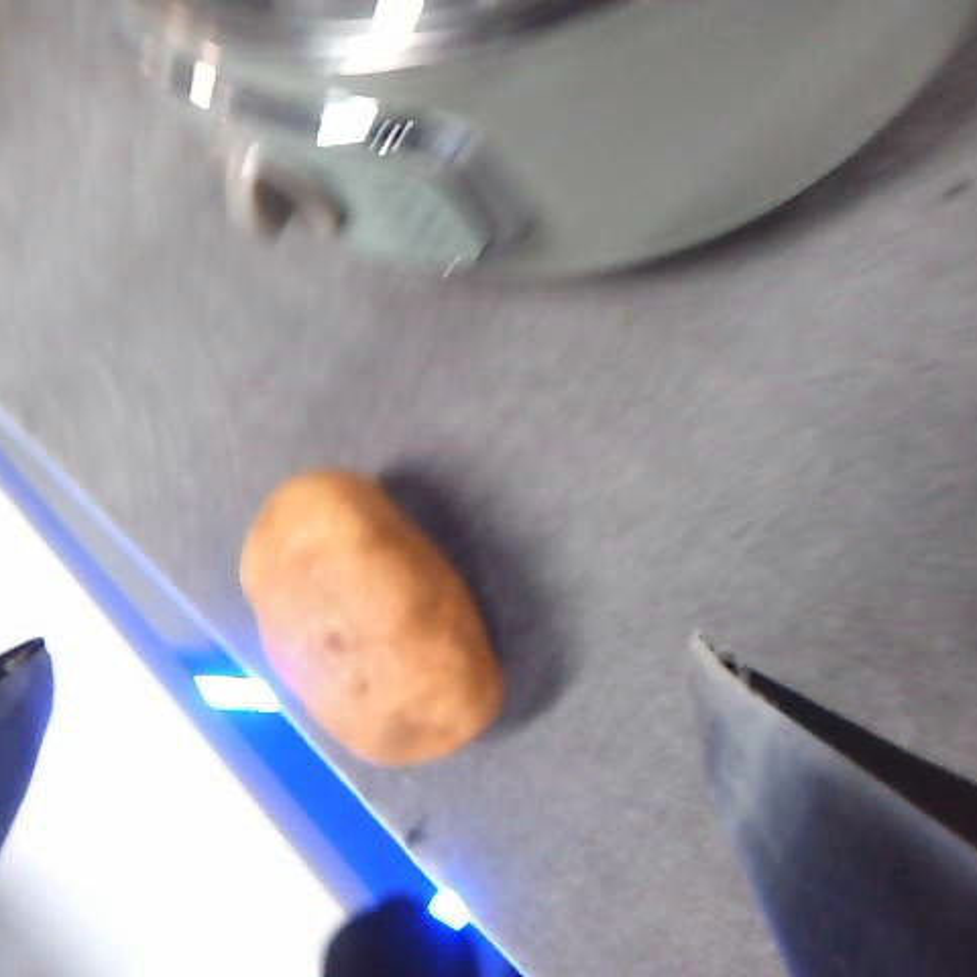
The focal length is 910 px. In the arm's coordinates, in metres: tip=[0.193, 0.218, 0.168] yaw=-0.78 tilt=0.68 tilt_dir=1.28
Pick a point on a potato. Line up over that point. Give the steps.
Potato: pixel (369, 621)
Going straight down, the gripper lands at: (569, 680)
Error right in the image ≈ -0.048 m
Error up in the image ≈ 0.016 m
Image right, in the arm's axes = (cos(yaw), sin(yaw)) = (cos(-0.78), sin(-0.78)) = (0.711, -0.703)
Image up, in the arm's axes = (-sin(yaw), cos(yaw)) = (0.703, 0.711)
Move = error right · image right + error up · image up = -0.048 · (0.711, -0.703) + 0.016 · (0.703, 0.711) = (-0.023, 0.045) m
Target = tip + move = (0.193, 0.218) + (-0.023, 0.045) = (0.170, 0.263) m
Distance to move = √((-0.023)² + 0.045²) = 0.051 m
Already lined up (within 0.02 m)? 0.051 ≥ 0.02, so no
